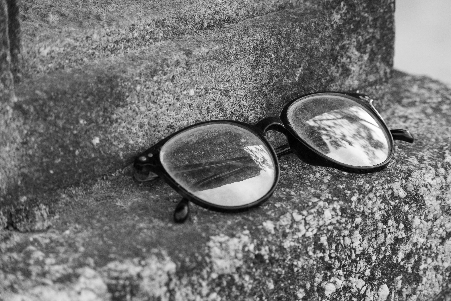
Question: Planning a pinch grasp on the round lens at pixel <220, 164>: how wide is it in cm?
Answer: The round lens at pixel <220, 164> measures 3.9 centimeters across.

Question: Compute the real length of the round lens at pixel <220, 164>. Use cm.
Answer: Judging from the image, the round lens at pixel <220, 164> is about 5.6 centimeters long.

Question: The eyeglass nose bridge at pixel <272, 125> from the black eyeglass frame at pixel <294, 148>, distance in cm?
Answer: Going straight from the eyeglass nose bridge at pixel <272, 125> to the black eyeglass frame at pixel <294, 148> covers 1.8 centimeters.

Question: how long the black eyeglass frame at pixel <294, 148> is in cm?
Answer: Taking its longest dimension, the black eyeglass frame at pixel <294, 148> measures about 14.0 centimeters.

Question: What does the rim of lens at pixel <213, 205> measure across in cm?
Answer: To fit around the rim of lens at pixel <213, 205>, the fingers should spread 5.3 centimeters.

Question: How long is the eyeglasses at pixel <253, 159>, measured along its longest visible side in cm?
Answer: Measured along its longest side, the eyeglasses at pixel <253, 159> is about 13.6 centimeters.

